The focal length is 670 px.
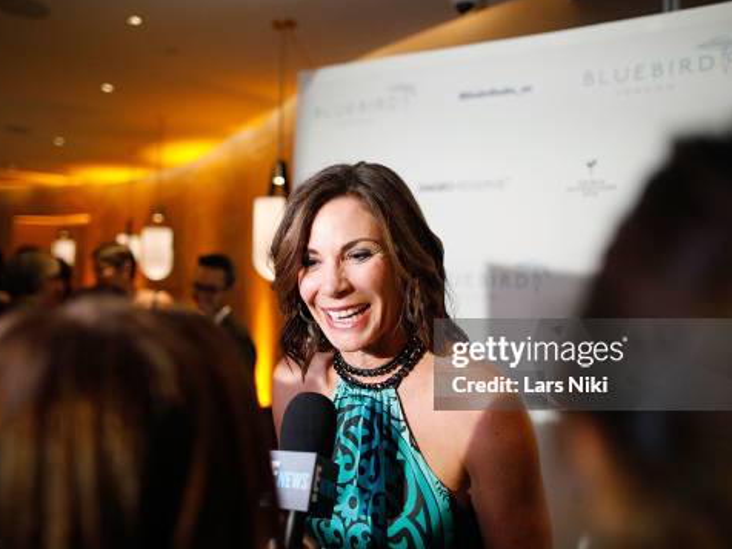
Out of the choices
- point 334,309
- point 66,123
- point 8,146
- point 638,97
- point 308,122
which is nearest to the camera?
point 334,309

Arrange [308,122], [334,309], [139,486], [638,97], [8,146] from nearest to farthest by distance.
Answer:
[139,486] < [334,309] < [638,97] < [308,122] < [8,146]

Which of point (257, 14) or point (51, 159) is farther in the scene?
point (51, 159)

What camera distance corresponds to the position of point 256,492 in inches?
20.9

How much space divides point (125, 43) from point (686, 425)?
3.90m

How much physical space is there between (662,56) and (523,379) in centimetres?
123

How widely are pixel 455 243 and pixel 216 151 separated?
17.2 ft

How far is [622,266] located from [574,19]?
179 cm

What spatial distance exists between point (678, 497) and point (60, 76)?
15.5 feet

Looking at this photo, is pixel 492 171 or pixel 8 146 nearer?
pixel 492 171

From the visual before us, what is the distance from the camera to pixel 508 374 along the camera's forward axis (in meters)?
2.50

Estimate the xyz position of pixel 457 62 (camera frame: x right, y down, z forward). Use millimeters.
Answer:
(358, -833, 2631)

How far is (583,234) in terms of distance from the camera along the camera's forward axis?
244 cm

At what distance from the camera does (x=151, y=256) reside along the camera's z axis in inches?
255

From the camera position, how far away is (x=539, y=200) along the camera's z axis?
2.51 m

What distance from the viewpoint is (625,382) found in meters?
2.37

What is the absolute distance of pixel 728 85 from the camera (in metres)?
2.24

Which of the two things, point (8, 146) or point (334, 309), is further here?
point (8, 146)

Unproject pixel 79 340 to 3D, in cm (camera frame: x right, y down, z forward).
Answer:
(-21, 5, 49)

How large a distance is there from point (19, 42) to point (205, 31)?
1253 mm

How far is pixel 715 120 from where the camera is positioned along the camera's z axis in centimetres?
226

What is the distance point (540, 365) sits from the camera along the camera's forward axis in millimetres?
2478

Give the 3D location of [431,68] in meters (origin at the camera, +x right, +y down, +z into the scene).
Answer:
(0.26, -0.82, 2.67)
